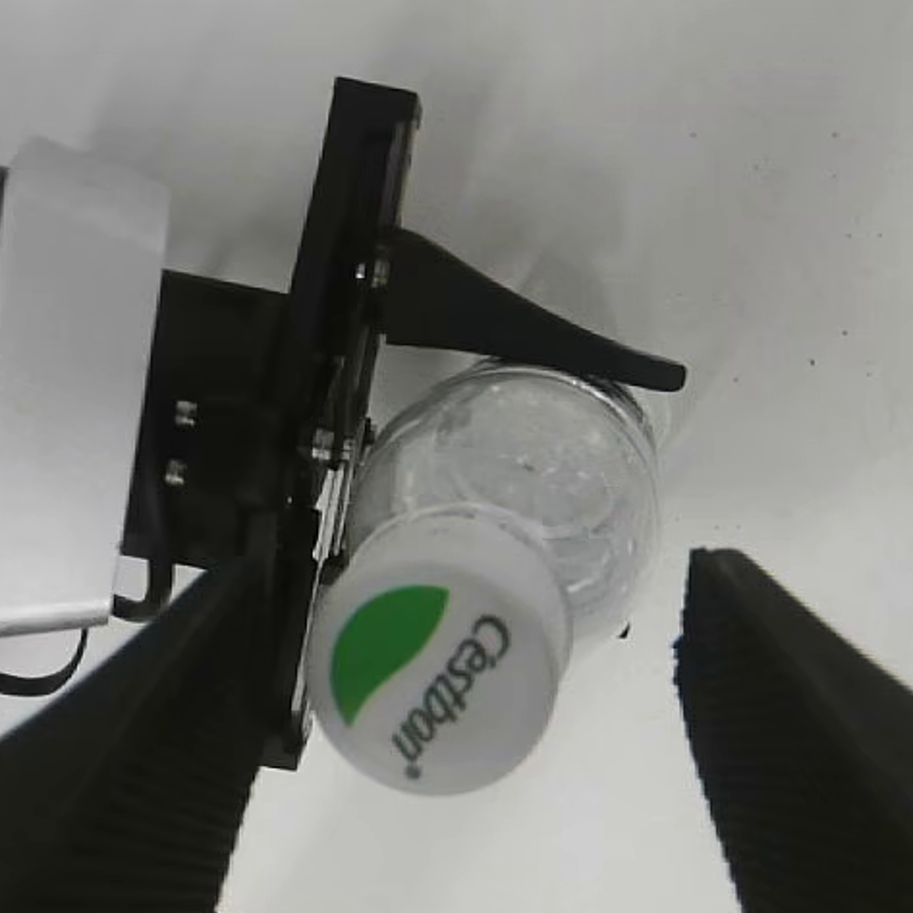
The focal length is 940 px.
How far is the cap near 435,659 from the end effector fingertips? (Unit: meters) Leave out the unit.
0.009
